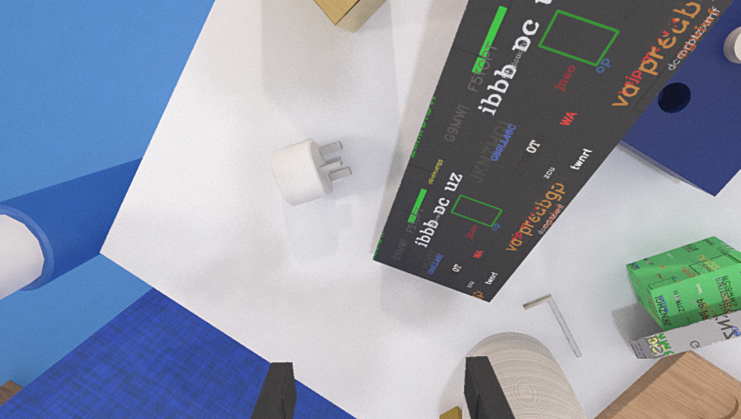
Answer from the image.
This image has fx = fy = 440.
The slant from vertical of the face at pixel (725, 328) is 52 degrees.
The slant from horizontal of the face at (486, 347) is 83 degrees.
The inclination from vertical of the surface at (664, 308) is 90 degrees.
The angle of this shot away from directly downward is 20 degrees.
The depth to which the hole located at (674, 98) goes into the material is 1.3 in.
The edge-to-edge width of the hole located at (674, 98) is 0.7 in.
